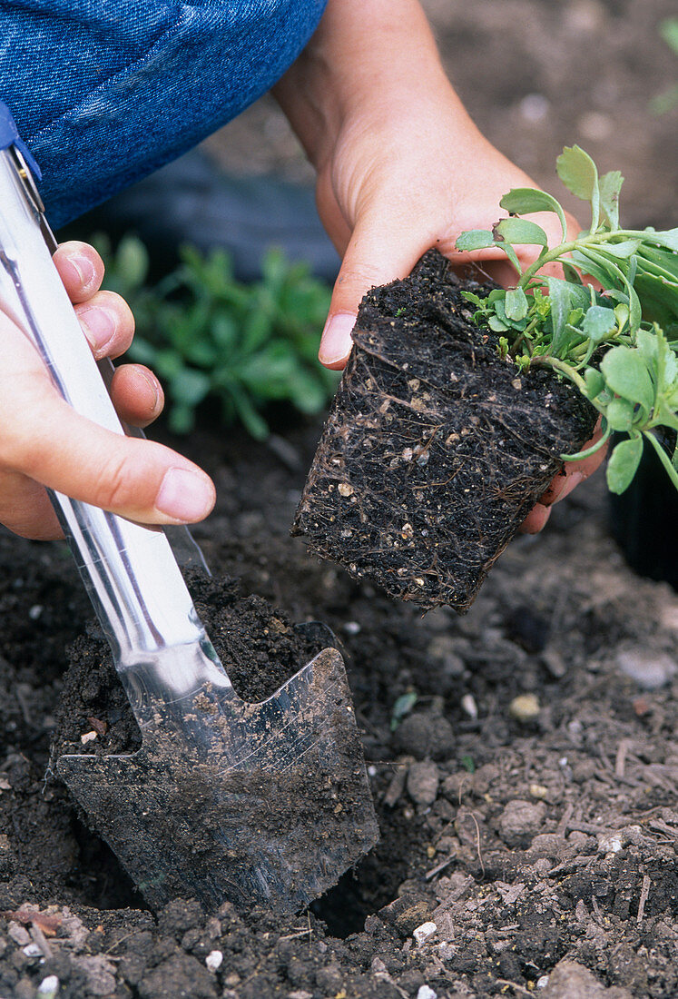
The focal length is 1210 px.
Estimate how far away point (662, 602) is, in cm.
42.9
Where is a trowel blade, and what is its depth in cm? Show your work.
Location: (237, 796)
Opposite edges: (90, 822), (362, 768)
Size in the image = √((362 − 90)² + (822 − 768)²) = 277 px
True size ≈ 7.0 cm
Distance = focal length × true size / size in the image = 1210 × 7.0 / 277 = 30.6 cm
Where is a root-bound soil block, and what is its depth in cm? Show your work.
Location: (434, 446)
Opposite edges: (404, 598), (466, 283)
Size in the image = √((466 − 404)² + (598 − 283)²) = 321 px
True size ≈ 8.0 cm
Distance = focal length × true size / size in the image = 1210 × 8.0 / 321 = 30.2 cm
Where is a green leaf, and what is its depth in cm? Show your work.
Location: (580, 179)
Opposite edges: (566, 146), (597, 227)
Size in the image = √((597 − 566)² + (227 − 146)²) = 87 px
True size ≈ 2.2 cm
Distance = focal length × true size / size in the image = 1210 × 2.2 / 87 = 30.6 cm
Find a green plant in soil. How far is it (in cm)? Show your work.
Location: (227, 333)
Opposite edges: (107, 276), (335, 386)
Size in the image = √((335 − 107)² + (386 − 276)²) = 253 px
True size ≈ 10.5 cm
Distance = focal length × true size / size in the image = 1210 × 10.5 / 253 = 50.2 cm
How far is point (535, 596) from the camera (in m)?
0.431
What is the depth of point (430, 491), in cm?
30.3
